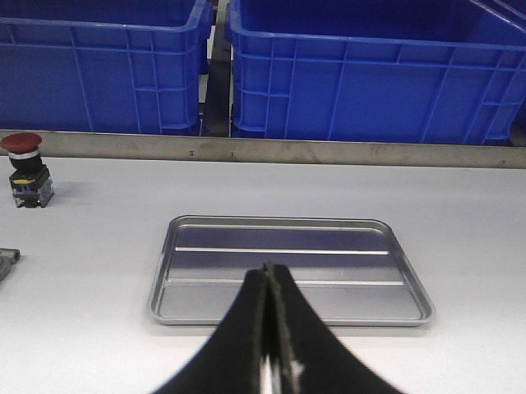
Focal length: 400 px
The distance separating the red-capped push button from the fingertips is 40.7 cm.
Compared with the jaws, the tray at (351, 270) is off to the right.
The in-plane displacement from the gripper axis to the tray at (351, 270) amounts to 8.3 cm to the right and 14.2 cm down.
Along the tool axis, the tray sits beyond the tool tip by 24.2 cm.
